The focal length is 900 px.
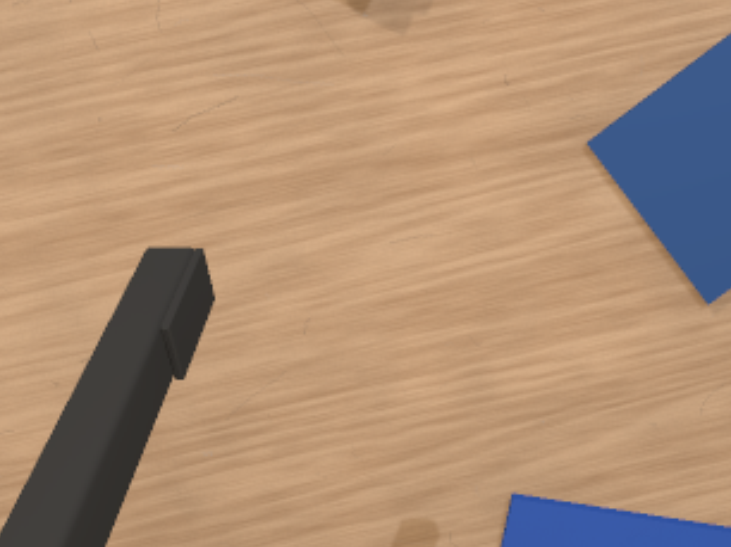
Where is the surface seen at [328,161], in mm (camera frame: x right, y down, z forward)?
(-10, -30, 243)

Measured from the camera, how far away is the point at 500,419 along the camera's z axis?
0.259 m

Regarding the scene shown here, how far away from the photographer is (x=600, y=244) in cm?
24.2

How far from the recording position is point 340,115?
0.240 metres

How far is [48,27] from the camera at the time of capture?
24.1 cm

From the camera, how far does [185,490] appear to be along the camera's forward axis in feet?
0.898

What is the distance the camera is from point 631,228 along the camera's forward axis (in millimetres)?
240

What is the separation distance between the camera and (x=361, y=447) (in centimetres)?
26.5

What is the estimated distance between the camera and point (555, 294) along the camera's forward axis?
0.812 ft

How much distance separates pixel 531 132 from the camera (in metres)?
0.236
